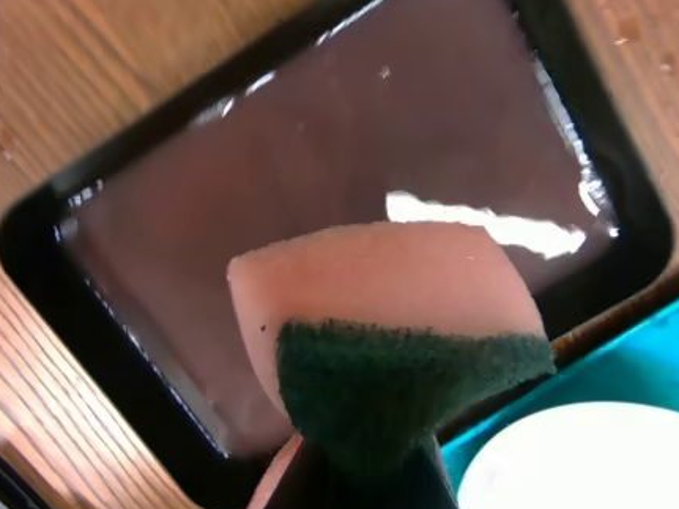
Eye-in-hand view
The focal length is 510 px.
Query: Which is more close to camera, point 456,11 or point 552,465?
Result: point 456,11
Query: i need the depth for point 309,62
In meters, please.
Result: 0.250
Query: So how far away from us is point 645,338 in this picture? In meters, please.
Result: 0.279
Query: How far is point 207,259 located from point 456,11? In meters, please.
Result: 0.176
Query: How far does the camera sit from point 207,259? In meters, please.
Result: 0.272
